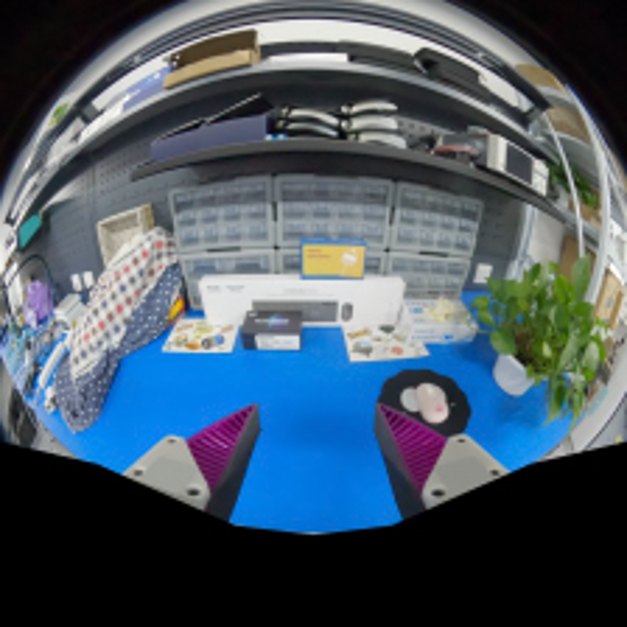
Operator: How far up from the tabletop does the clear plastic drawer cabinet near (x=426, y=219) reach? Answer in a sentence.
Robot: It's 14.6 inches tall.
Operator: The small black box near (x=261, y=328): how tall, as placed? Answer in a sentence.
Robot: It's 2.2 inches tall.
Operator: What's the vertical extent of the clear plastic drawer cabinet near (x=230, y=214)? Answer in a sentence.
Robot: I'd say 14.8 inches.
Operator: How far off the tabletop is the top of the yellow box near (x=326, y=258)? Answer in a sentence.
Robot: It reaches 9.1 inches.
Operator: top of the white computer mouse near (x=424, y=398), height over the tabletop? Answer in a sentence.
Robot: Its top is 1.4 inches up.
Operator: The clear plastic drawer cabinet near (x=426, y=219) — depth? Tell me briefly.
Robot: Estimated at 22.2 inches.
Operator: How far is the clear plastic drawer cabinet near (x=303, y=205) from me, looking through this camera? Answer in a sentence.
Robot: That's 21.7 inches.
